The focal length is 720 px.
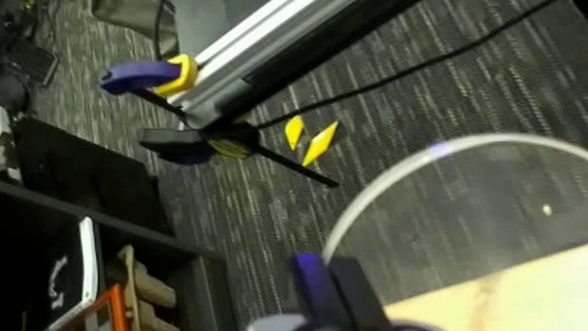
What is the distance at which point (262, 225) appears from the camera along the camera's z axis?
1843 millimetres

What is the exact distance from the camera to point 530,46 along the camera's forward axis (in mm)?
1410

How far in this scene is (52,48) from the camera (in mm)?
2972

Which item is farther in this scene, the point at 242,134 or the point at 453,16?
the point at 453,16

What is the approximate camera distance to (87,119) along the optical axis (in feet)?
8.550

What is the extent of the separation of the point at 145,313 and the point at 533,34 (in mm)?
1038

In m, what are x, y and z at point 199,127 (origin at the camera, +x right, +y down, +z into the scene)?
(-0.080, -0.032, 0.602)

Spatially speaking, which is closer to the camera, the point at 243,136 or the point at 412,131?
the point at 243,136

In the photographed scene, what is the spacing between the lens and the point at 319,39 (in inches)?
20.85

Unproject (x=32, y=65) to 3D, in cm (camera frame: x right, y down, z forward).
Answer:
(-111.1, -43.0, 298.5)

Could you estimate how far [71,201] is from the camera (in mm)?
1917

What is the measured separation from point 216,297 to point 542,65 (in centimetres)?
94.6

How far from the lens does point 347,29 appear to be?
52.4 centimetres

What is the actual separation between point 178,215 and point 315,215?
0.540 meters

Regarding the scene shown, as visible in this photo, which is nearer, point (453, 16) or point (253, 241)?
point (453, 16)

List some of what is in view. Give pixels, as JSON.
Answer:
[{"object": "clear round lid", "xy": [511, 218]}]

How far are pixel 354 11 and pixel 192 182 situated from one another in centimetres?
161.1

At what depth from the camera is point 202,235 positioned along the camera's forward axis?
6.545ft
